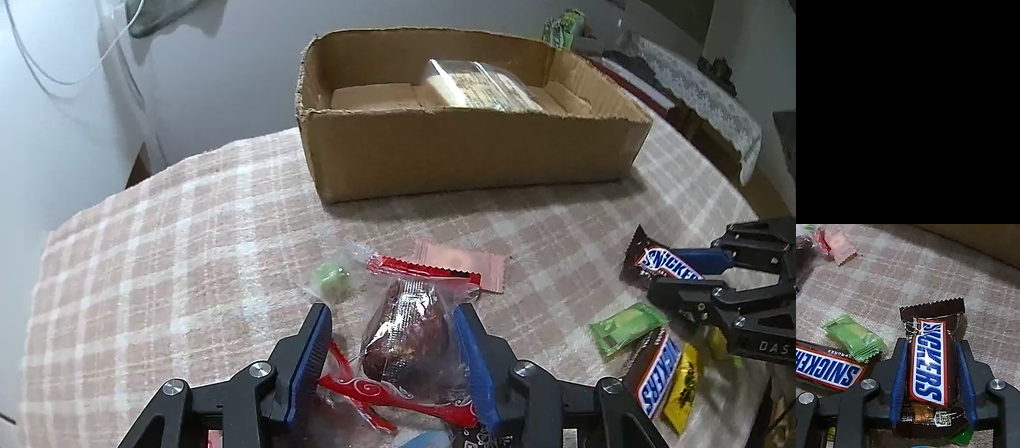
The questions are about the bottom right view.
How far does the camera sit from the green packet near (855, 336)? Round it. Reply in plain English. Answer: In camera coordinates, the green packet near (855, 336) has a depth of 0.13 m.
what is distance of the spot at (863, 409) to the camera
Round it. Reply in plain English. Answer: Looking through the camera, the spot at (863, 409) is about 0.07 m away.
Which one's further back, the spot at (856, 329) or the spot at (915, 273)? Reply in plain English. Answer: As for the spot at (856, 329) and the spot at (915, 273), the farther away is the spot at (915, 273).
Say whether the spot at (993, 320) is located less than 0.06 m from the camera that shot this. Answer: No.
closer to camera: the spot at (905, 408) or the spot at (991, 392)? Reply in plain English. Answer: Of the spot at (905, 408) and the spot at (991, 392), the camera is closer to the spot at (991, 392).
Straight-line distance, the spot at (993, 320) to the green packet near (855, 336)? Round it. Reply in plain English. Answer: The estimated distance from the green packet near (855, 336) to the spot at (993, 320) is 0.09 m.
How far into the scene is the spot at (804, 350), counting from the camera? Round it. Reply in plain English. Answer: The camera sees the spot at (804, 350) at a depth of 0.12 m.
